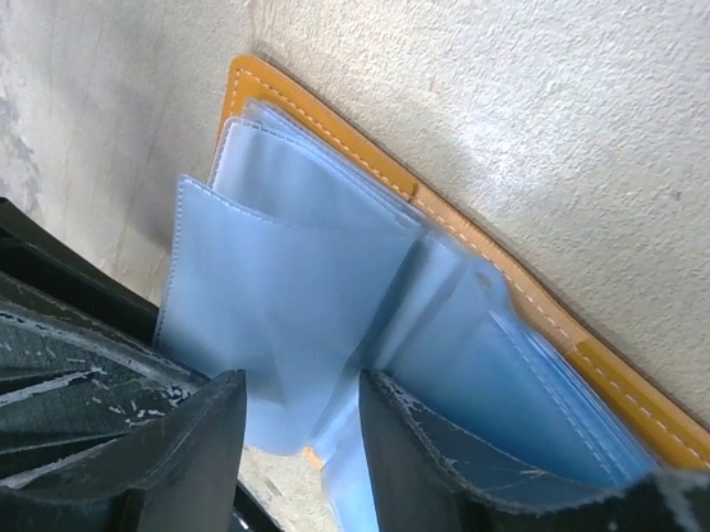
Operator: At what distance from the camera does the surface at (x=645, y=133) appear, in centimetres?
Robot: 9.2 centimetres
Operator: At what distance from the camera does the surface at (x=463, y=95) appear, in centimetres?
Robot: 10.9 centimetres
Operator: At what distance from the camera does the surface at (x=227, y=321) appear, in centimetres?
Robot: 13.7 centimetres
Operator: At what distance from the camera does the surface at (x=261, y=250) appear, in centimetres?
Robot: 12.8 centimetres
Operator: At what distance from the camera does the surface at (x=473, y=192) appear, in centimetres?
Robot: 11.4 centimetres
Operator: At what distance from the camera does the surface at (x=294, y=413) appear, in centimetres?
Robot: 15.6 centimetres
